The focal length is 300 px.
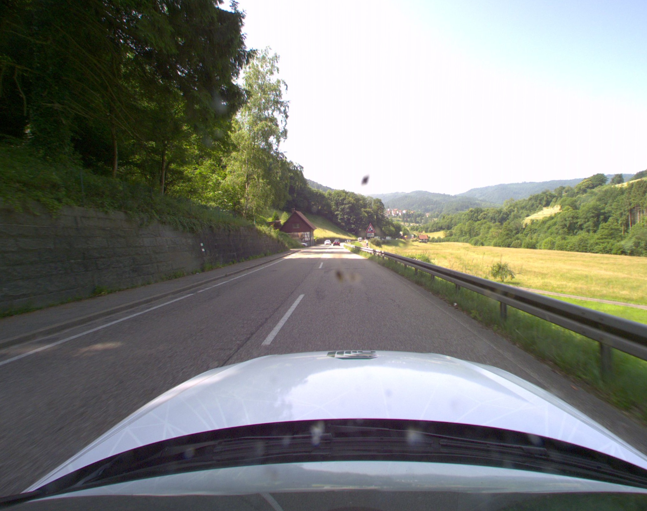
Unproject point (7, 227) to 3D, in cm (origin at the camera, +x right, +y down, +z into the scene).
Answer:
(-653, -60, 675)

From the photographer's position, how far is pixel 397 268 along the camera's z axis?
13.4 meters

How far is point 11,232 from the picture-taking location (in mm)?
6824

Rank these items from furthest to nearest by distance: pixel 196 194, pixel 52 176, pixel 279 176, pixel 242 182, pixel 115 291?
pixel 242 182 > pixel 279 176 > pixel 196 194 > pixel 115 291 > pixel 52 176

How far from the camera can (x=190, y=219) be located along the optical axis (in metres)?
14.2

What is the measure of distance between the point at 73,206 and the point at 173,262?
4.36 meters

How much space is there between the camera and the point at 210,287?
33.7 feet

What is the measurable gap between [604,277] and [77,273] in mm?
81583

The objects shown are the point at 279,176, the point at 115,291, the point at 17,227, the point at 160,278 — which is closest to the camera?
the point at 17,227

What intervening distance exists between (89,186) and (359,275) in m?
9.67

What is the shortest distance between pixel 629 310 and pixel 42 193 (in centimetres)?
5730

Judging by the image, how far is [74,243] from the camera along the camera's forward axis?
8173mm

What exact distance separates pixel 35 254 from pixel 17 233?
532 millimetres

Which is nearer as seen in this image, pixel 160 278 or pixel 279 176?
pixel 160 278

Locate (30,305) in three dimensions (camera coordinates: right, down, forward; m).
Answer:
(-6.05, 1.00, 6.81)

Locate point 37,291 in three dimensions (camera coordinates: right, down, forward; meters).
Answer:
(-6.14, 0.74, 7.04)

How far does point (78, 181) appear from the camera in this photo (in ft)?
31.6

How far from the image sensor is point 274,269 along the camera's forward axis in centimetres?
1589

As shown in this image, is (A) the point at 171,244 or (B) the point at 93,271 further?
(A) the point at 171,244

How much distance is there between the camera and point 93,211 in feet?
29.6

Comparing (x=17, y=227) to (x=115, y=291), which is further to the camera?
(x=115, y=291)

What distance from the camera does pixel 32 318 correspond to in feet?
20.4

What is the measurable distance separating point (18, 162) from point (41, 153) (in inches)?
52.5
